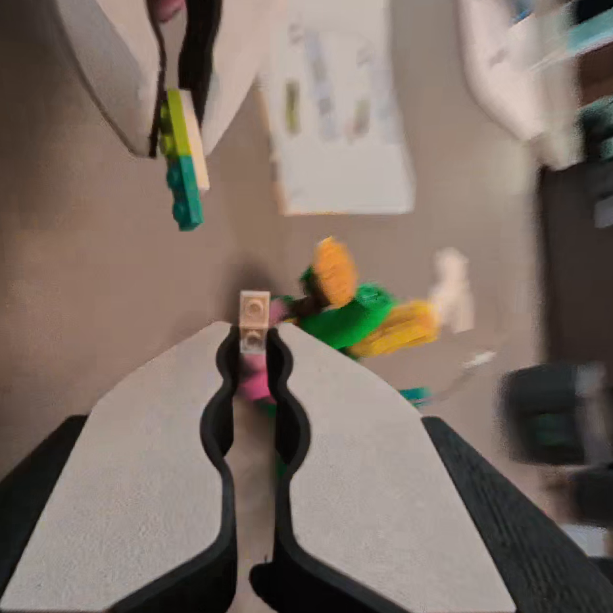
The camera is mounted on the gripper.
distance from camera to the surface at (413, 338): 21.1 cm.
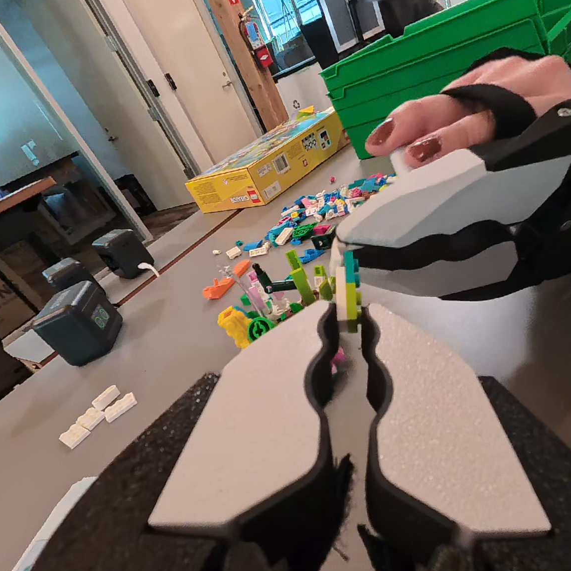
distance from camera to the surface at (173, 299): 49.3 cm.
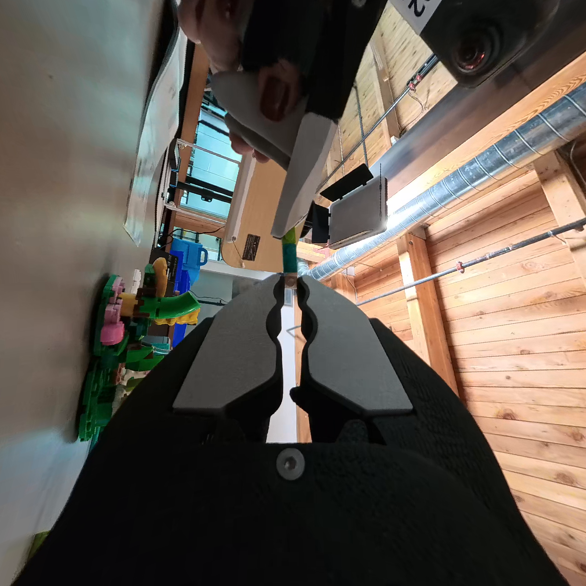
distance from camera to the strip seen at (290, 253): 13.5 cm.
